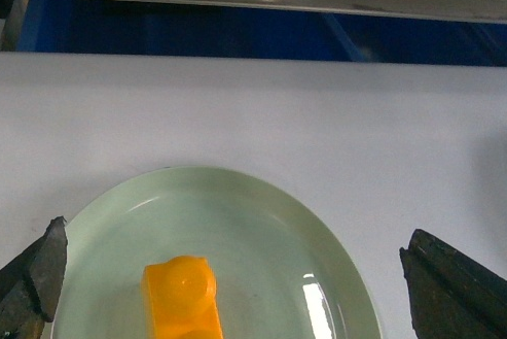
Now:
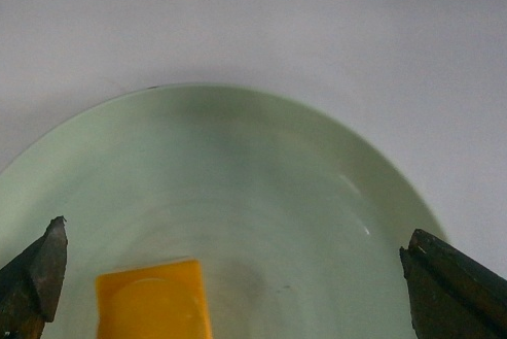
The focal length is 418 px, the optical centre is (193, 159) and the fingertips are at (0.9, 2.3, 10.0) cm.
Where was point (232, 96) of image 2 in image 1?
[218, 175]
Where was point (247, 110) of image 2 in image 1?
[227, 184]
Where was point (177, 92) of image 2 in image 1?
[182, 171]
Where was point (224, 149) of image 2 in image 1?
[213, 209]
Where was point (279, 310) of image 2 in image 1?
[251, 311]
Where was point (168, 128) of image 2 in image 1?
[175, 195]
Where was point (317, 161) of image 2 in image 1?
[273, 218]
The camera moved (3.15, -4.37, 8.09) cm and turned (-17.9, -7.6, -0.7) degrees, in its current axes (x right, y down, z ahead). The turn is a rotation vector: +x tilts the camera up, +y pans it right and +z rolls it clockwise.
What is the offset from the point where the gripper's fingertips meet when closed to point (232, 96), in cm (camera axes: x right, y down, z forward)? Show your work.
Same point in image 1: (218, 175)
Lens distortion: small
With the camera's turn undone = (218, 175) rotated by (17.9, 7.6, 0.7) degrees = (278, 41)
Shift in y = 41 - 96 = -55 px
Pixels from centre = 41 - 159 = -118 px
Depth = (focal length * move down - pixels from centre * move ahead) / shift = (418 * (-4.37) - (-118) * 8.09) / (-55) = (-1826.66 - (-954.62)) / (-55) = -872.04 / (-55) = 15.9 cm
Right of the camera = (x - centre x) * depth / focal length = (232 - 193) * 15.9 / 418 = 1.5 cm
Down from the camera = (y - centre y) * depth / focal length = (96 - 159) * 15.9 / 418 = -2.4 cm
Offset = (right, down, depth) - fingertips = (1.5, -2.4, 15.9) - (0.9, 2.3, 10.0) = (0.6, -4.7, 5.9) cm
Would the fingertips close on that exact spot? no
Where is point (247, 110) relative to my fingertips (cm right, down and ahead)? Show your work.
Same point in image 1: (227, 184)
Lens distortion: small
With the camera's turn undone = (227, 184) rotated by (17.9, 7.6, 0.7) degrees = (287, 51)
Shift in y = 51 - 110 = -59 px
Pixels from centre = 51 - 159 = -108 px
Depth = (focal length * move down - pixels from centre * move ahead) / shift = (418 * (-4.37) - (-108) * 8.09) / (-59) = (-1826.66 - (-873.72)) / (-59) = -952.94 / (-59) = 16.2 cm
Right of the camera = (x - centre x) * depth / focal length = (247 - 193) * 16.2 / 418 = 2.1 cm
Down from the camera = (y - centre y) * depth / focal length = (110 - 159) * 16.2 / 418 = -1.9 cm
Offset = (right, down, depth) - fingertips = (2.1, -1.9, 16.2) - (0.9, 2.3, 10.0) = (1.2, -4.2, 6.2) cm
Would the fingertips close on that exact spot? no
